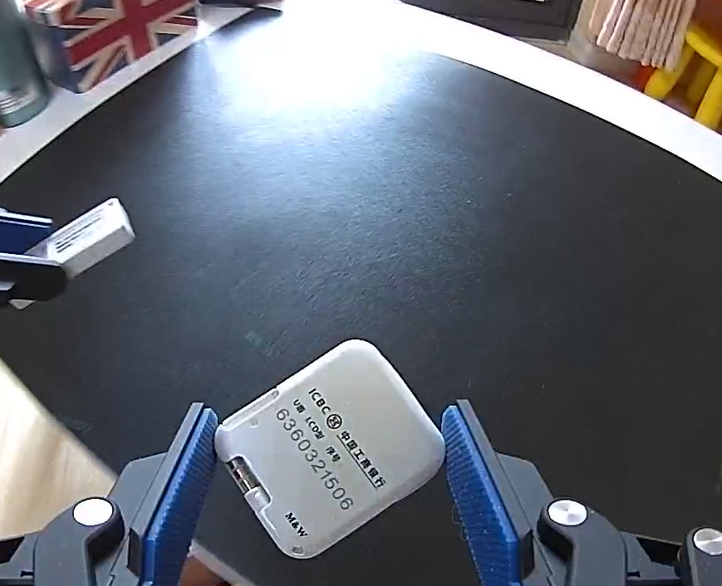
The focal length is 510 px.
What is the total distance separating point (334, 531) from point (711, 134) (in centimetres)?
52.4

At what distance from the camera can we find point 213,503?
0.217m

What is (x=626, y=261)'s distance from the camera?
31.2cm

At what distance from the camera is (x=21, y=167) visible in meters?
0.349

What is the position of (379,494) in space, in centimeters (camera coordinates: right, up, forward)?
(0.5, -4.6, 11.2)

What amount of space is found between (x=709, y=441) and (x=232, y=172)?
0.356m

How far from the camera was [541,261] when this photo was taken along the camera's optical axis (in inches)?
12.12

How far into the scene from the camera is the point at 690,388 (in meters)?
0.258

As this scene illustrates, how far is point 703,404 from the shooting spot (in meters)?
0.252

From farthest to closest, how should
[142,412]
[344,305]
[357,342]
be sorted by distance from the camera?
[344,305]
[142,412]
[357,342]

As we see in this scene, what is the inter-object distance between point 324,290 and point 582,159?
0.238 metres

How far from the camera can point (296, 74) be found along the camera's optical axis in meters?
0.424

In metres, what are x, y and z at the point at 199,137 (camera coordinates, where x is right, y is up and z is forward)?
(-0.123, 0.121, 0.368)

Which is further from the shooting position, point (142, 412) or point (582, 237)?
point (582, 237)

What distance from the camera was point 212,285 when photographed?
28.8 cm

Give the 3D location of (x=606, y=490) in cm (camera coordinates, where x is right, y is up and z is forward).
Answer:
(12.5, -9.9, 22.5)

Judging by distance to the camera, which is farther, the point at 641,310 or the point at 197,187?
the point at 197,187

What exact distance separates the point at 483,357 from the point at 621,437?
89mm

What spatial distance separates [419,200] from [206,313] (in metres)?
0.155

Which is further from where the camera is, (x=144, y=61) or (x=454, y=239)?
(x=144, y=61)

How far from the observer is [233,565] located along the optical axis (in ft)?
0.658

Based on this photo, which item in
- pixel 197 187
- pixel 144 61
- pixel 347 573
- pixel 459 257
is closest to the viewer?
pixel 347 573

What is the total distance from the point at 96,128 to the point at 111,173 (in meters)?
0.070
